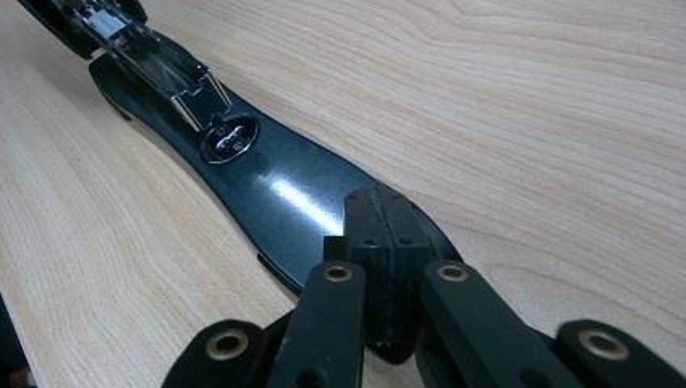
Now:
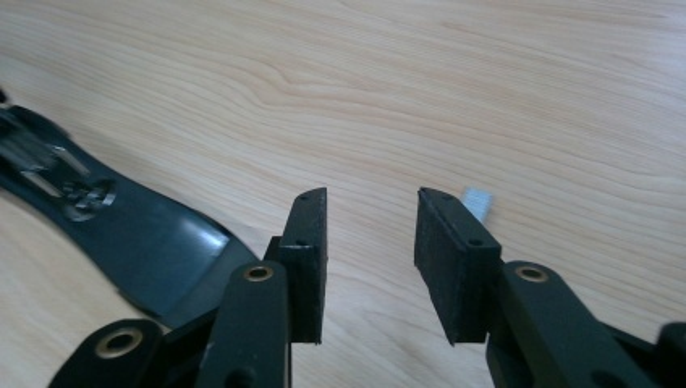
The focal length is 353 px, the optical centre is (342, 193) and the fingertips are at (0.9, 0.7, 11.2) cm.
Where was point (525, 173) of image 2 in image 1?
out of view
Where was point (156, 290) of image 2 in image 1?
[298, 256]
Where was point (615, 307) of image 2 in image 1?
out of view
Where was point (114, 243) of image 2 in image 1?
[255, 195]
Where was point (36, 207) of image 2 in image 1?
[168, 142]
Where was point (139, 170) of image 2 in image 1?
[278, 110]
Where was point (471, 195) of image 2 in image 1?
out of view
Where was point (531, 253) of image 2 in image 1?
out of view
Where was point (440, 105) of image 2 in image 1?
out of view
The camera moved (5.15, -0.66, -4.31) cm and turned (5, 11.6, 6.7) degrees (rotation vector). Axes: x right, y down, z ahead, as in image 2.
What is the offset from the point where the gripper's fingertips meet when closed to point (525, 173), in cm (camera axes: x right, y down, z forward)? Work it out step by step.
In image 1: out of view, so can't triangulate
Depth: about 18.4 cm
Right of the camera = (x - centre x) * depth / focal length = (525 - 342) * 18.4 / 353 = 9.5 cm
Down from the camera = (y - centre y) * depth / focal length = (173 - 193) * 18.4 / 353 = -1.0 cm
From the fingertips = (right, down, depth) - fingertips = (9.5, -1.0, 18.4) - (0.9, 0.7, 11.2) = (8.6, -1.7, 7.2) cm
Between the fingers? no
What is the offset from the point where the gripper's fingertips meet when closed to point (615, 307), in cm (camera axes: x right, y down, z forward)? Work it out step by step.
In image 1: out of view, so can't triangulate
Depth: about 14.2 cm
Right of the camera: about 11.1 cm
Down from the camera: about 4.7 cm
From the fingertips = (right, down, depth) - fingertips = (11.1, 4.7, 14.2) - (0.9, 0.7, 11.2) = (10.2, 4.0, 3.0) cm
Between the fingers? no
